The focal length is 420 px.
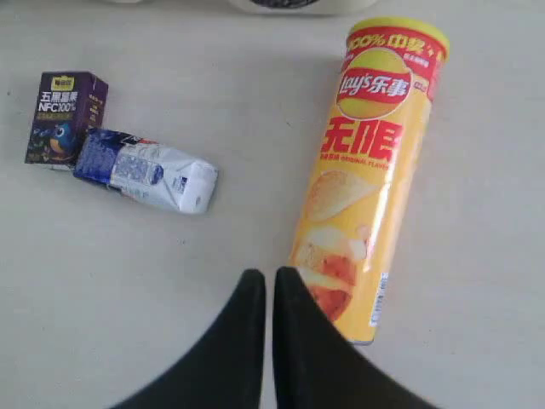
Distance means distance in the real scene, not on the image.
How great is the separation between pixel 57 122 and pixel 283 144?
0.200 meters

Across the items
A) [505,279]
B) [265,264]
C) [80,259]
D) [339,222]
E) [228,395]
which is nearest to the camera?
[228,395]

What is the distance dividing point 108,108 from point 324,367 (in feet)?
1.257

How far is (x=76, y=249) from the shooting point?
38.3 cm

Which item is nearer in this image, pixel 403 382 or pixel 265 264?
pixel 403 382

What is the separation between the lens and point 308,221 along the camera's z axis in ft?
0.902

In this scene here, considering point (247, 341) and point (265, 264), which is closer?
point (247, 341)

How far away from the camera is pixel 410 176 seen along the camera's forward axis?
0.277 m

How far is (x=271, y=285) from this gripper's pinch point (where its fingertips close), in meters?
0.018

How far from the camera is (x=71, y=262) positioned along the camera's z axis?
381 mm

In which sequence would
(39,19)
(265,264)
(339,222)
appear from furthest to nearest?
(39,19), (265,264), (339,222)

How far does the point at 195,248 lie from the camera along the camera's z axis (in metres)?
0.353

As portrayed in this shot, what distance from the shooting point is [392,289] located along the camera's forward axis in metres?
0.308

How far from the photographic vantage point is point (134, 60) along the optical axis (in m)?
0.405

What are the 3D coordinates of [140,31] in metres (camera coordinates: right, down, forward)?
(-0.126, -0.151, 0.410)

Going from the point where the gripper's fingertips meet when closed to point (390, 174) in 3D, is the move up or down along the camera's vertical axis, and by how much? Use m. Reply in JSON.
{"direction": "up", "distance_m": 0.040}

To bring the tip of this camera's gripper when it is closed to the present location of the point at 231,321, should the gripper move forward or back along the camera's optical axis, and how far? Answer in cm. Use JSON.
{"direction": "back", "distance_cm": 3.3}

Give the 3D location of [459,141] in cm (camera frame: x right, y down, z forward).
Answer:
(14.1, -3.4, 31.5)

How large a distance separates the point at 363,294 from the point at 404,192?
0.071 metres

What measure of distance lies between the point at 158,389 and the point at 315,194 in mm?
220

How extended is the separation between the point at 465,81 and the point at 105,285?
34.0 centimetres

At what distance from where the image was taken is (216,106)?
14.68 inches

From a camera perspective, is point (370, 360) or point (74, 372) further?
point (74, 372)

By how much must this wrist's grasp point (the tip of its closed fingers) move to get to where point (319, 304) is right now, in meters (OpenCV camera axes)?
(0.031, 0.039, 0.135)

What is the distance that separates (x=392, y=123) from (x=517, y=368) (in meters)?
0.182

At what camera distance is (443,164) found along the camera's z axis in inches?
12.40

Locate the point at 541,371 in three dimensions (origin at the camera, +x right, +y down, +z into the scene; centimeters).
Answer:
(17.7, 12.1, 27.6)
